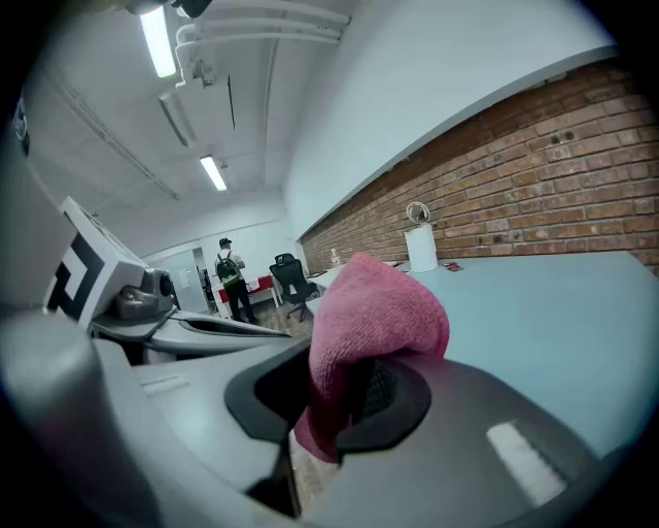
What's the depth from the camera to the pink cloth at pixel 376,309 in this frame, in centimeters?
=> approximately 7 centimeters
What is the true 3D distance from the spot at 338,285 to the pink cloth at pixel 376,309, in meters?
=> approximately 0.03 meters
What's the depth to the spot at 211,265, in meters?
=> approximately 3.48 meters
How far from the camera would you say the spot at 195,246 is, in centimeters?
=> approximately 329 centimeters
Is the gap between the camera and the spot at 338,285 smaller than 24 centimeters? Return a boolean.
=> true
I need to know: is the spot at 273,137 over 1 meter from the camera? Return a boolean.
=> true
